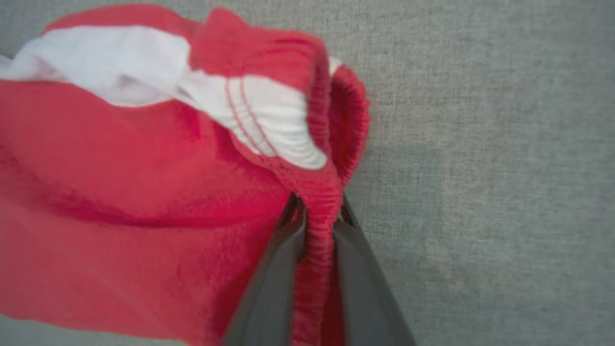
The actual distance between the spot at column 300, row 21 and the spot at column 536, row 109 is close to 3.9 inches.
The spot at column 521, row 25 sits 3.4 inches from the camera.
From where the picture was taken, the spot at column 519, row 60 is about 3.4 inches away.
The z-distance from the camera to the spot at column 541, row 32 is 3.3 inches.
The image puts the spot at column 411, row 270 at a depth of 3.8 inches.
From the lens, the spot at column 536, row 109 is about 3.3 inches away.
